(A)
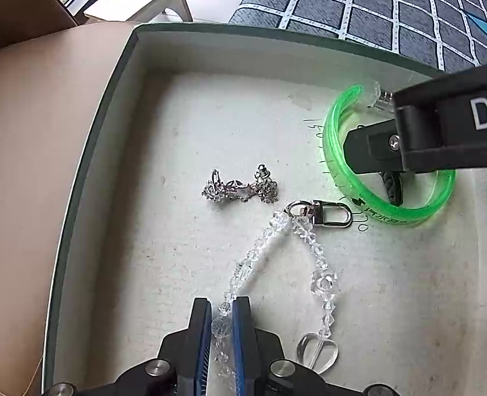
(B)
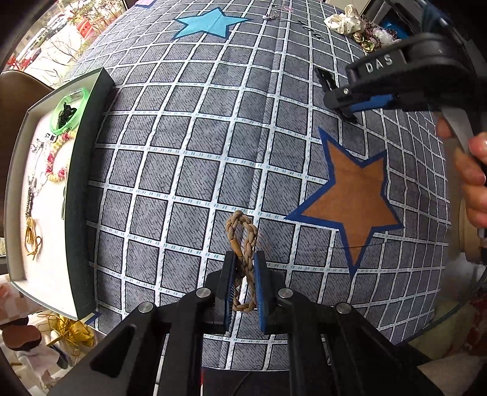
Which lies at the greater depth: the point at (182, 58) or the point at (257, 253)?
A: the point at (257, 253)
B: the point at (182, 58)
B: the point at (182, 58)

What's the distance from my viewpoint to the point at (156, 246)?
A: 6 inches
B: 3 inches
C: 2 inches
A: 6 inches

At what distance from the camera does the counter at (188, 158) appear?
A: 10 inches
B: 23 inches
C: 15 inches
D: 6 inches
D: 6 inches

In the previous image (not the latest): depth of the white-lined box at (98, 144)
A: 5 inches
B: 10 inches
A: 5 inches

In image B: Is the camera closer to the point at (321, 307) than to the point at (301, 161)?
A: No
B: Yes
B: Yes

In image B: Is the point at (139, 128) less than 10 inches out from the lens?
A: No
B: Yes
B: Yes

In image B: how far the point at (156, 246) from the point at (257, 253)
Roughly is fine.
4 inches

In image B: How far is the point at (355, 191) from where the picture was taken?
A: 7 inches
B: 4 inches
A: 7 inches

